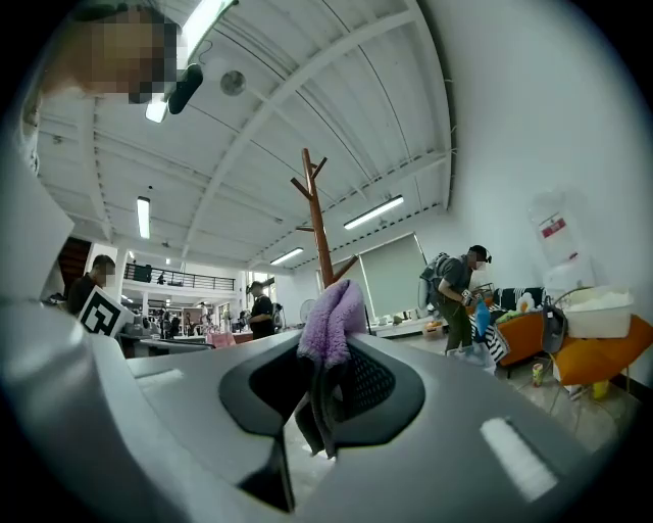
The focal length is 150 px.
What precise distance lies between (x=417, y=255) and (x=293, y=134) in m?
3.74

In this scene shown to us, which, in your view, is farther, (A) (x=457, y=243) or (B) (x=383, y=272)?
(B) (x=383, y=272)

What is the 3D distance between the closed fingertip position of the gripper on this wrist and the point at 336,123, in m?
2.03

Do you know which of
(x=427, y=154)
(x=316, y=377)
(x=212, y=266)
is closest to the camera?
(x=316, y=377)

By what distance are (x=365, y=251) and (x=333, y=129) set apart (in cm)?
339.2

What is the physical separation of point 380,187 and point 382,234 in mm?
2038

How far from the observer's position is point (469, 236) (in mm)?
2509

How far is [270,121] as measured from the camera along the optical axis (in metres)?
1.26

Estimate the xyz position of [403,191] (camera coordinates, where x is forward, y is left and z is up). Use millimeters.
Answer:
(2731, -1514, 1274)

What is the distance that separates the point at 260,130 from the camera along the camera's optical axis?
1.32 m

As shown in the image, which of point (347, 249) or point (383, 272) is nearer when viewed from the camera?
point (383, 272)

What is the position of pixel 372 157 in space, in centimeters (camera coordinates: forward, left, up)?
(193.7, -65.8, 140.3)

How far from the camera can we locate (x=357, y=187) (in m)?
2.34

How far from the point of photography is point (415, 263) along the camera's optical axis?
3.63 meters

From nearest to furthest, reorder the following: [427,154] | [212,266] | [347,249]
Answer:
[427,154], [212,266], [347,249]

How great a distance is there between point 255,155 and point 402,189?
256.4 centimetres

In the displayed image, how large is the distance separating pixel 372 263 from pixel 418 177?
2548 mm

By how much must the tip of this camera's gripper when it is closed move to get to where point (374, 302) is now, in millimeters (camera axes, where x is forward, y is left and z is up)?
(3965, -1343, -1247)

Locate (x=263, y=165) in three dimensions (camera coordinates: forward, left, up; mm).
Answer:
(1763, 823, 1175)

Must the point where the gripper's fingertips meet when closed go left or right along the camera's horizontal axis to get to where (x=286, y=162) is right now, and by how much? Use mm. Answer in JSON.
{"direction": "left", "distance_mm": 524}

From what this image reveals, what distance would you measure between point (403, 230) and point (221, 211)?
417.3 centimetres

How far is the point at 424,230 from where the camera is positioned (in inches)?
138.70

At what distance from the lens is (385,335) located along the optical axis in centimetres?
358.2

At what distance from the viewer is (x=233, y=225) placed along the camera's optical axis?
2.74 m

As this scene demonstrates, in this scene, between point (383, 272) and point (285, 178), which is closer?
point (285, 178)

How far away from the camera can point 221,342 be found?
2978 mm

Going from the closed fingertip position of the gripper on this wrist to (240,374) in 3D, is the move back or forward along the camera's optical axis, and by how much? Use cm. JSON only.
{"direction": "back", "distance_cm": 5.2}
